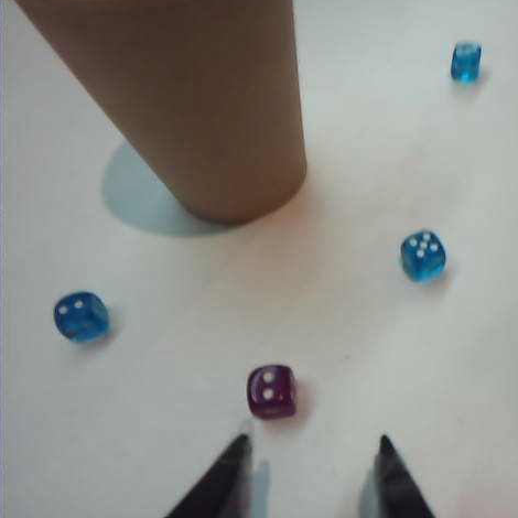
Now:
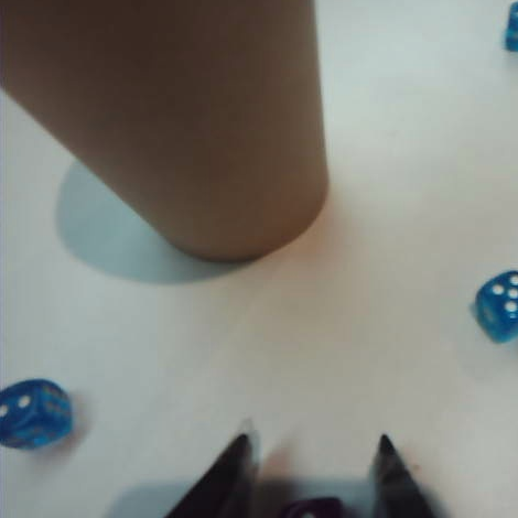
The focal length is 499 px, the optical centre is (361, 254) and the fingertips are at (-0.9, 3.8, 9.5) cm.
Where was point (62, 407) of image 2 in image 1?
[103, 312]
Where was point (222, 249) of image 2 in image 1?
[221, 212]
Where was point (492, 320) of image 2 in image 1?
[409, 264]
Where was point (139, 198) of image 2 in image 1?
[165, 167]
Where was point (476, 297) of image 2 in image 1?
[400, 249]
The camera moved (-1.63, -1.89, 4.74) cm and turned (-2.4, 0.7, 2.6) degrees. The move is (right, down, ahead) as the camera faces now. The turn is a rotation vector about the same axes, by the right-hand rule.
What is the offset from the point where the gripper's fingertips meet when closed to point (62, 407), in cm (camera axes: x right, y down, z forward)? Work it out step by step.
Same point in image 1: (103, 312)
Lens distortion: small
With the camera's turn undone = (103, 312) rotated by (2.4, -0.7, -2.6) degrees = (99, 303)
Parallax in y = 303 − 407 = -104 px
Pixels from centre = 303 − 254 = 49 px
Depth = (focal length × move down − pixels from centre × move ahead) / parallax = (499 × (-1.89) − 49 × 4.74) / (-104) = (-943.11 − 232.26) / (-104) = -1175.37 / (-104) = 11.3 cm
Right of the camera = (x − centre x) × depth / focal length = (62 − 361) × 11.3 / 499 = -6.8 cm
Down from the camera = (y − centre y) × depth / focal length = (407 − 254) × 11.3 / 499 = 3.5 cm
From the fingertips = (right, down, depth) − fingertips = (-6.8, 3.5, 11.3) − (-0.9, 3.8, 9.5) = (-5.9, -0.3, 1.8) cm
If I closed now, would that point be between the fingertips? no
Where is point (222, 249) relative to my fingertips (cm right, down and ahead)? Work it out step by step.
Same point in image 1: (221, 212)
Lens distortion: small
With the camera's turn undone = (221, 212) rotated by (2.4, -0.7, -2.6) degrees = (212, 197)
Parallax in y = 197 − 249 = -52 px
Pixels from centre = 197 − 254 = -57 px
Depth = (focal length × move down − pixels from centre × move ahead) / parallax = (499 × (-1.89) − (-57) × 4.74) / (-52) = (-943.11 − (-270.18)) / (-52) = -672.93 / (-52) = 12.9 cm
Right of the camera = (x − centre x) × depth / focal length = (222 − 361) × 12.9 / 499 = -3.6 cm
Down from the camera = (y − centre y) × depth / focal length = (249 − 254) × 12.9 / 499 = -0.1 cm
From the fingertips = (right, down, depth) − fingertips = (-3.6, -0.1, 12.9) − (-0.9, 3.8, 9.5) = (-2.7, -3.9, 3.4) cm
If I closed now, would that point be between the fingertips? no
